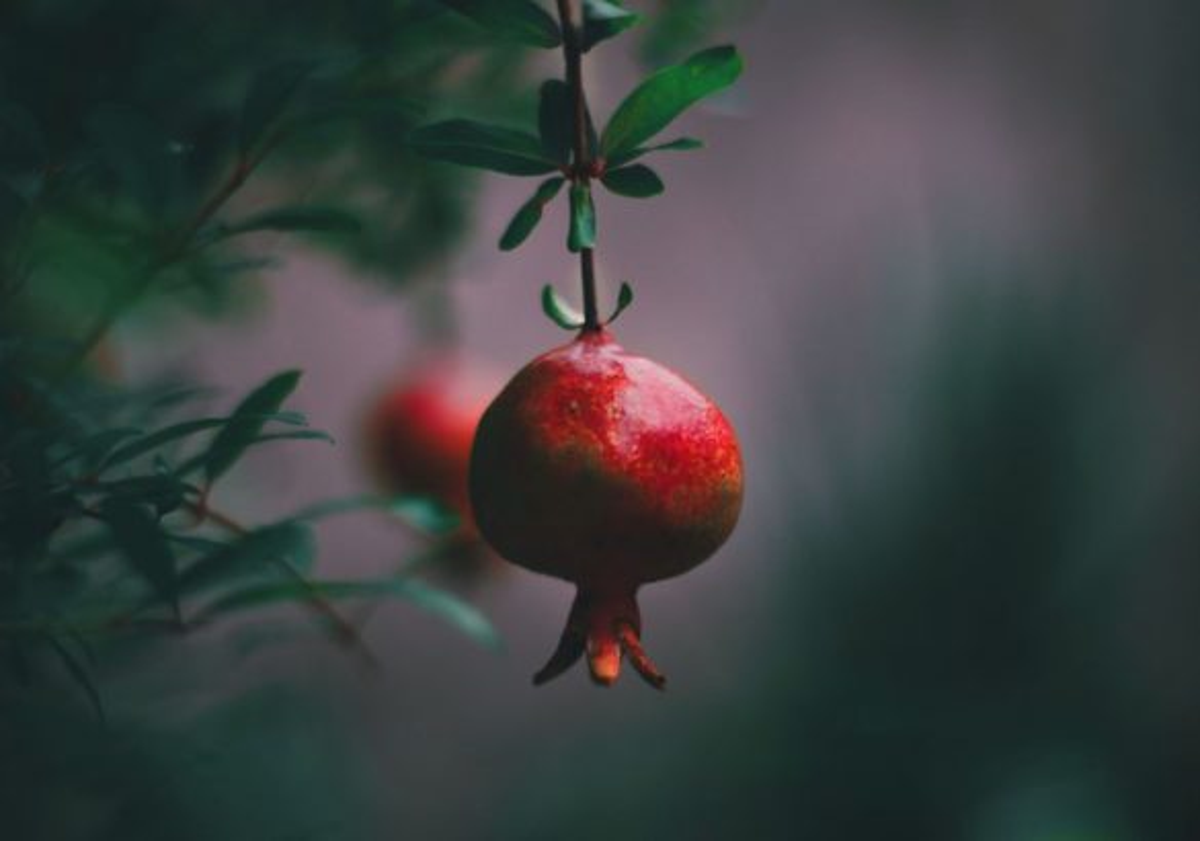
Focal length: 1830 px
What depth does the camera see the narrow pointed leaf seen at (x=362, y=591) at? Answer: 48.4 cm
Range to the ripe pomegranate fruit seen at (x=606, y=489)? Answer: 42.0 cm
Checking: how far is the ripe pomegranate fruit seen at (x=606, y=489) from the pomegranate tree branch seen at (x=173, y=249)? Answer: 13.4 cm
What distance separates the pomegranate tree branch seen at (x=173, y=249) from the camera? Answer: 46.7 cm
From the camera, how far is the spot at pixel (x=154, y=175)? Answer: 45.1 cm
